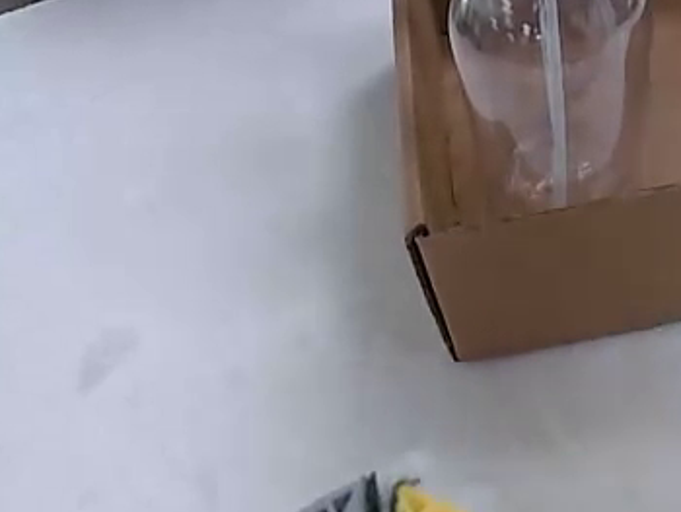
* **distance camera to the spot at column 178, row 466:** 26 centimetres.
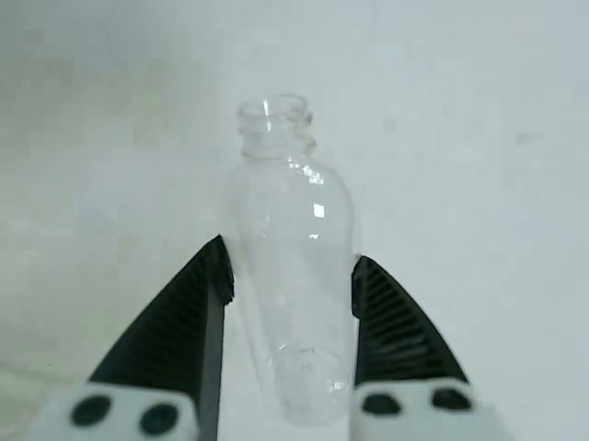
* **distance camera to the spot at column 91, row 298:** 20 centimetres.
